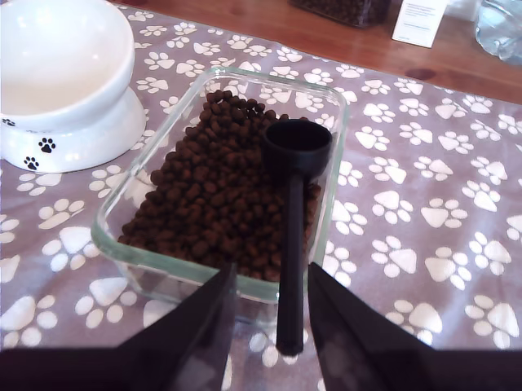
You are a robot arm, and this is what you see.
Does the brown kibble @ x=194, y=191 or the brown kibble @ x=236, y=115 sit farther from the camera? The brown kibble @ x=236, y=115.
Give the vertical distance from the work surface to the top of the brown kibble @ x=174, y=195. 4.6cm.
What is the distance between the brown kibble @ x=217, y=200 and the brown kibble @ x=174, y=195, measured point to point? 2.6cm.
